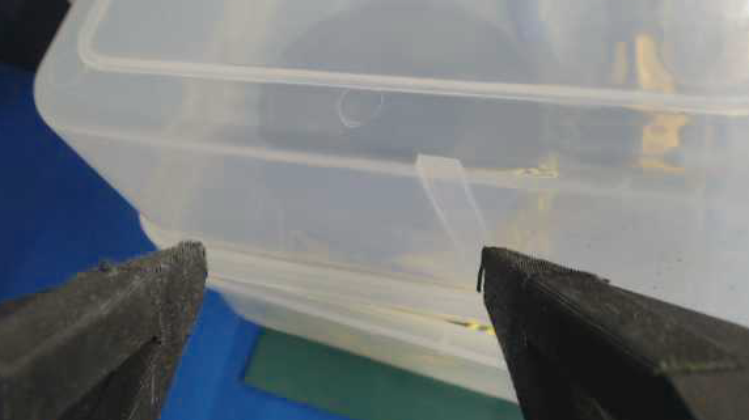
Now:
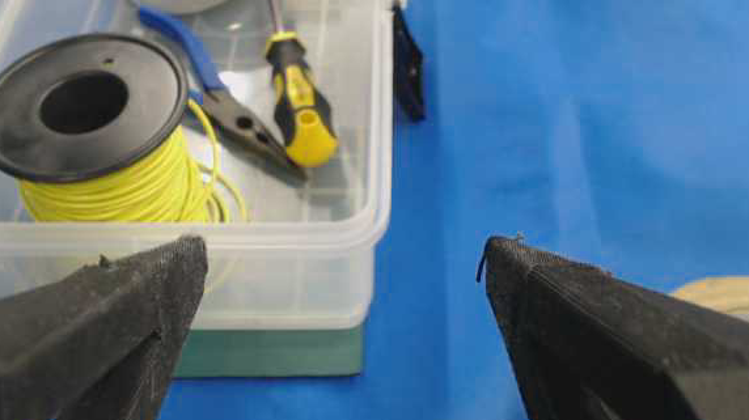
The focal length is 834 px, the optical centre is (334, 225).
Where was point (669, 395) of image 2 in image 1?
on the gripper
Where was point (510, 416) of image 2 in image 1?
out of view
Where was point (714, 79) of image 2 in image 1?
out of view
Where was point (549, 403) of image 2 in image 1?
on the gripper
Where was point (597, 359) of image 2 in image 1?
on the gripper
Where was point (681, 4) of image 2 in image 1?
out of view
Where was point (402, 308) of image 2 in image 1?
out of view
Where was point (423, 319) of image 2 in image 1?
out of view
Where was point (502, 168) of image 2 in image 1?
out of view
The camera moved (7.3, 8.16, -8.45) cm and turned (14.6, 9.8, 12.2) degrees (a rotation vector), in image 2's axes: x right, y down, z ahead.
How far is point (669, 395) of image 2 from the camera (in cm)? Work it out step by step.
Match in image 1: it moves with the camera, so can't triangulate
Depth ≈ 9.0 cm
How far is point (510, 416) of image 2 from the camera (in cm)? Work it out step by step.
Match in image 1: out of view, so can't triangulate
Depth ≈ 32.2 cm
